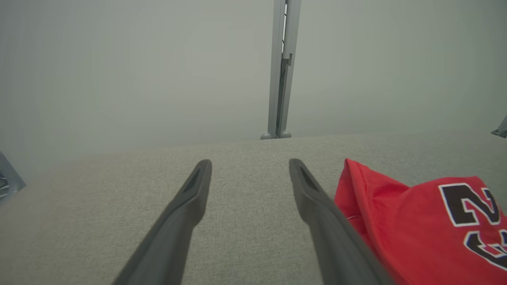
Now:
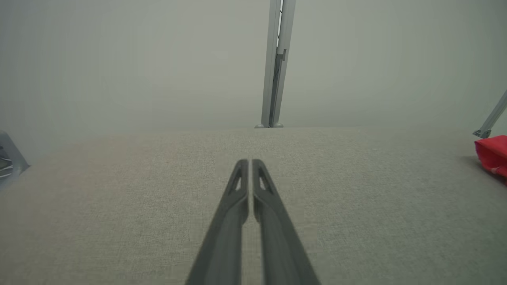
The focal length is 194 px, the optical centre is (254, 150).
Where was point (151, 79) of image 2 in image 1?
[151, 90]
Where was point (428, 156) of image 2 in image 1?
[462, 165]
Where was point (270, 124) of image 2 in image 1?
[277, 133]
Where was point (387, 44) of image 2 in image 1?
[398, 43]
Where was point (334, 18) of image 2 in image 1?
[342, 18]
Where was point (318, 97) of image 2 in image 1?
[327, 102]
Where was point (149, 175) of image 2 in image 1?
[146, 203]
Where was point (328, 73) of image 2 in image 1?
[337, 77]
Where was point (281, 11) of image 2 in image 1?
[285, 14]
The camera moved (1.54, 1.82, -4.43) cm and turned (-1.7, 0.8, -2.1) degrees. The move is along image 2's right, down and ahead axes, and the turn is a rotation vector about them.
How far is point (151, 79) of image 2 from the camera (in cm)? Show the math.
In image 1: (151, 90)
Lens distortion: small
With the camera's turn undone = (151, 90) rotated by (1.7, -0.8, 2.1) degrees = (149, 79)
Parallax in x = 149 - 151 = -2 px, too small to triangulate
Estimated depth ≈ 62.7 cm
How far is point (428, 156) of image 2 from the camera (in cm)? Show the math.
In image 1: (462, 165)
Lens distortion: too large to triangulate
Estimated depth ≈ 37.9 cm
